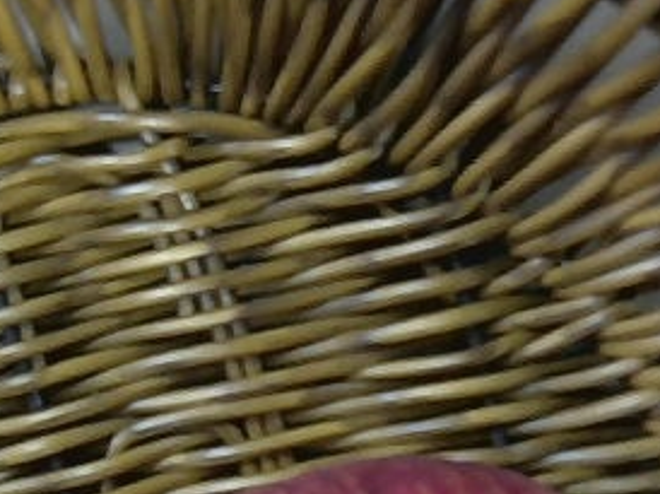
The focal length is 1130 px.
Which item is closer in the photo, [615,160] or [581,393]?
[615,160]

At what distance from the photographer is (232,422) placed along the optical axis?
0.178m

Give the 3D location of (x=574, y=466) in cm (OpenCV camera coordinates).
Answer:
(3.9, 3.5, 17.7)

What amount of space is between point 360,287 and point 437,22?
0.143 ft

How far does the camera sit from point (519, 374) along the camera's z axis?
0.575 ft

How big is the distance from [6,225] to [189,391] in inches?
1.49

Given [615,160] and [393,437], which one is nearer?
[615,160]

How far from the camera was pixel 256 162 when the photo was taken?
169 millimetres

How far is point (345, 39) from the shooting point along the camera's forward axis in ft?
0.511

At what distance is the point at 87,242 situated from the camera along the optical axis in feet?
0.562

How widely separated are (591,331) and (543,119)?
0.036 meters

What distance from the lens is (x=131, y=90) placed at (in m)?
0.166

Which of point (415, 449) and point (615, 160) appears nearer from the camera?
point (615, 160)

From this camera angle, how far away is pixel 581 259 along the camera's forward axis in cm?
16.9

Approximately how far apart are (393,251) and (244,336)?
0.027 m

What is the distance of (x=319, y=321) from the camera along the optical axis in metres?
0.176

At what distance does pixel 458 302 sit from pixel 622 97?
0.043 meters

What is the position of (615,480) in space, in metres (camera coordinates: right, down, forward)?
(0.046, 0.037, 0.177)

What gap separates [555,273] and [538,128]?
0.025 meters

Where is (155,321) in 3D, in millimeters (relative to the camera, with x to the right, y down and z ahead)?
(-27, 12, 174)

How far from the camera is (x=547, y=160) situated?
15.8 cm
